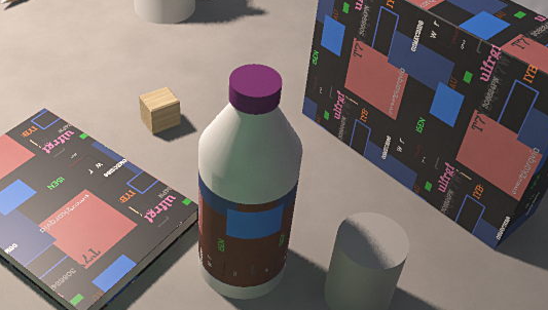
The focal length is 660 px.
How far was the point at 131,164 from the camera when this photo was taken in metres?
0.535

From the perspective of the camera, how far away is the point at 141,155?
0.566 m

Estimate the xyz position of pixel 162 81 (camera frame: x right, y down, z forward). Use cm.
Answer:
(-10.8, -7.2, 64.0)

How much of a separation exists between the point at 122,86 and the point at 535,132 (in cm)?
36.8

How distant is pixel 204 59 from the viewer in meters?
0.670

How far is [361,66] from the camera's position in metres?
0.536

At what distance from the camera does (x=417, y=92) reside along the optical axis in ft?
1.658

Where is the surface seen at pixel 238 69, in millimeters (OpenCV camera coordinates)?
(-21, -49, 380)

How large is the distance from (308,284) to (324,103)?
17.6 cm

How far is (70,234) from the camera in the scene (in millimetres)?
479

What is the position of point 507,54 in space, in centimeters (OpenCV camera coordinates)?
(14.8, -6.4, 43.5)

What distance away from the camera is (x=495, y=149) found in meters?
0.478

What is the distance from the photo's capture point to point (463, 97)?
0.476 meters

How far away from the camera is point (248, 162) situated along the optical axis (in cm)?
38.4
